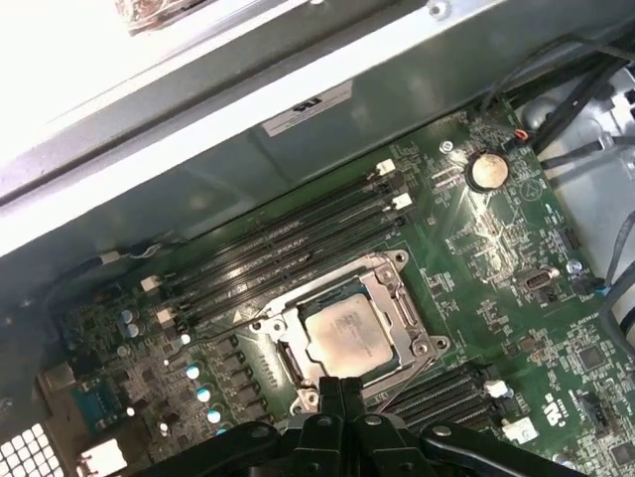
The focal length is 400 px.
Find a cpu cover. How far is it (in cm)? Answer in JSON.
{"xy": [402, 303], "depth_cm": 22.4}
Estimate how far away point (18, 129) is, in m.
0.266
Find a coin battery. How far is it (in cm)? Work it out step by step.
Pixel: (489, 169)
Endpoints: (464, 171), (509, 171)
Span in pixels = 509 − 464 = 45 px
True span ≈ 2.4 cm
Depth = focal length × true span ÷ span in pixels = 400 × 2.4 ÷ 45 = 21.3 cm
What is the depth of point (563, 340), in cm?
22.6
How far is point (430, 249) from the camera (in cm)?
22.9
